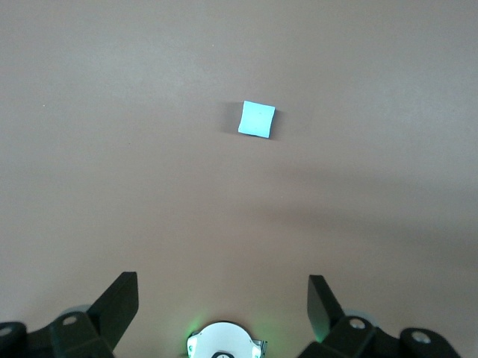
The blue block seen at (x=258, y=120) sits 0.43 m from the gripper's fingertips.
